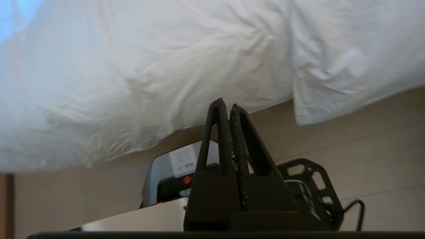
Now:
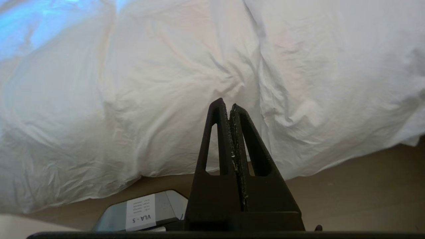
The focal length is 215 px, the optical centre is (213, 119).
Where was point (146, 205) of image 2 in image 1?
[187, 154]
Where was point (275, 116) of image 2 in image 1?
[310, 69]
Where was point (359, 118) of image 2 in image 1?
[411, 61]
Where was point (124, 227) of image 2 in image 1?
[173, 174]
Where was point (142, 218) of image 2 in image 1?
[186, 166]
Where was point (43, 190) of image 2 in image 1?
[97, 153]
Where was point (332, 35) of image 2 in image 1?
out of view
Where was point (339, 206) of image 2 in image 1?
[368, 129]
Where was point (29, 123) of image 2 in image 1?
[63, 107]
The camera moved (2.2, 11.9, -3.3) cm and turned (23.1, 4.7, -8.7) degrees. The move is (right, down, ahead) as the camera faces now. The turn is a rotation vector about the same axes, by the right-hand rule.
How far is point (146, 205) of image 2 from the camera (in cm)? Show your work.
Same point in image 1: (187, 154)
Lens distortion: small
Corrected for the turn = (187, 154) rotated by (-23.1, -4.7, 8.7) degrees = (149, 249)
Disparity in y = 249 - 205 = 44 px
Pixels from centre = 249 - 119 = 130 px
Depth = (focal length · move down - pixels from centre · move ahead) / disparity = (215 · 11.9 - 130 · (-3.3)) / 44 = (2558.5 - (-429)) / 44 = 2987.5 / 44 = 67.9 cm
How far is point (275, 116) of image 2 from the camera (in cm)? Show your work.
Same point in image 1: (310, 69)
Lens distortion: small
Corrected for the turn = (310, 69) rotated by (-23.1, -4.7, 8.7) degrees = (289, 170)
Disparity in y = 170 - 116 = 54 px
Pixels from centre = 170 - 119 = 51 px
Depth = (focal length · move down - pixels from centre · move ahead) / disparity = (215 · 11.9 - 51 · (-3.3)) / 54 = (2558.5 - (-168.3)) / 54 = 2726.8 / 54 = 50.5 cm
